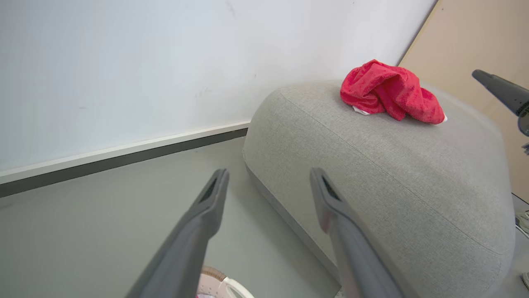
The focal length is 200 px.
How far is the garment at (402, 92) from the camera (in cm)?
40.9
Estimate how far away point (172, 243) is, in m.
0.066
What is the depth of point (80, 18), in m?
0.344
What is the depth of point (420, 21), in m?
1.245
